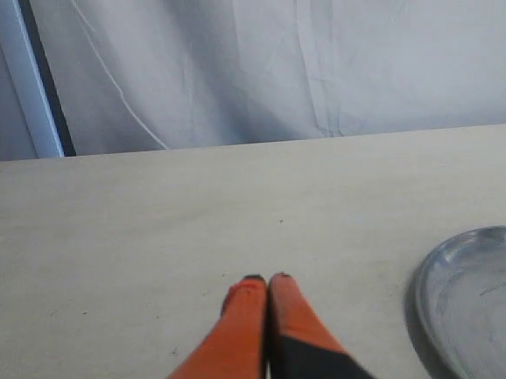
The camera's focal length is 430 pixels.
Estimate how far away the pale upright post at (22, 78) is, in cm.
63.0
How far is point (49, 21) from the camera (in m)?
0.608
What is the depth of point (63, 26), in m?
0.613
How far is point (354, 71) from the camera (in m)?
0.677
